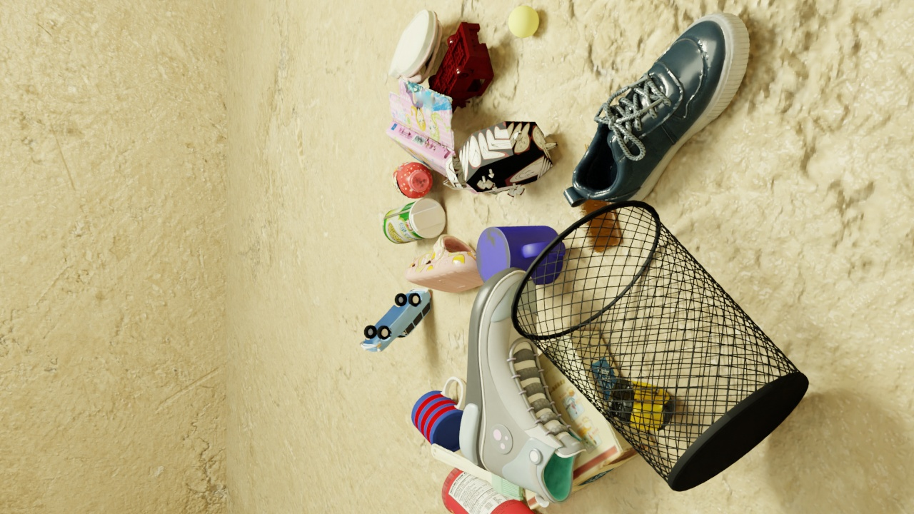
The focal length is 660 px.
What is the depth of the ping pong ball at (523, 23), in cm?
85.6
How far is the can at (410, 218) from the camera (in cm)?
113.0
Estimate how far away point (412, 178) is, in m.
1.06
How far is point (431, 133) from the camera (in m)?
0.99
